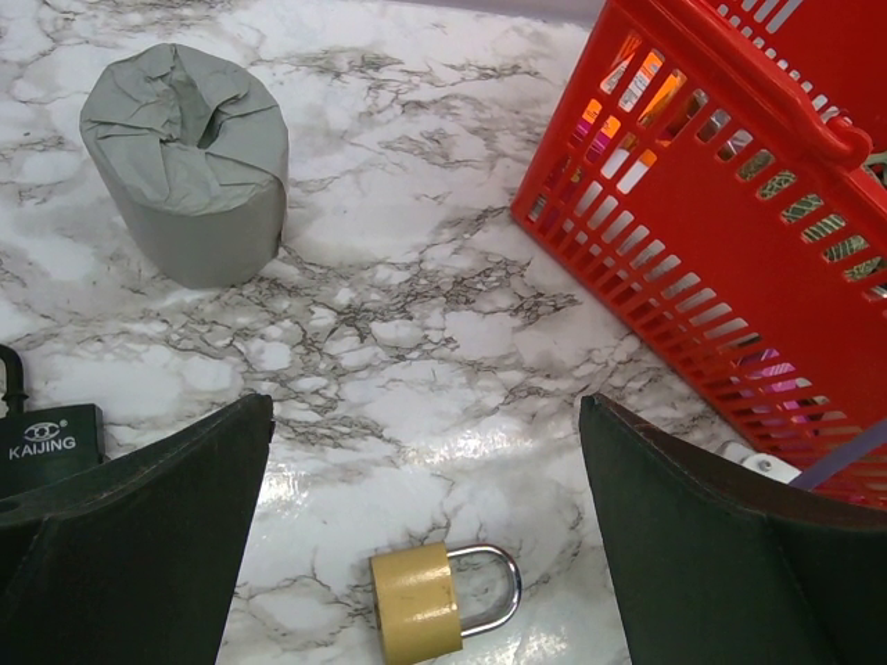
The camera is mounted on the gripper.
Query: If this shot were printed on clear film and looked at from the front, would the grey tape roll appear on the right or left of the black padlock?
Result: right
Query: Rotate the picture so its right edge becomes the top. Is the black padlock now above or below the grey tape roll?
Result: below
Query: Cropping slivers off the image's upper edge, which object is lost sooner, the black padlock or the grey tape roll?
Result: the grey tape roll
